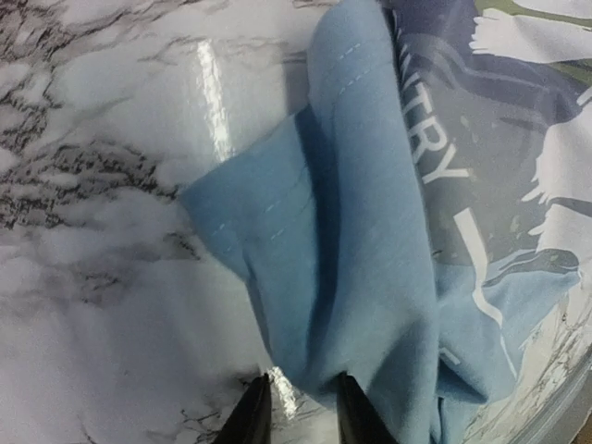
Q1. I need the distance between the fingertips and the cloth at [366, 233]. (Unit: inches) No need to be exact. Just the number.
A1. 2

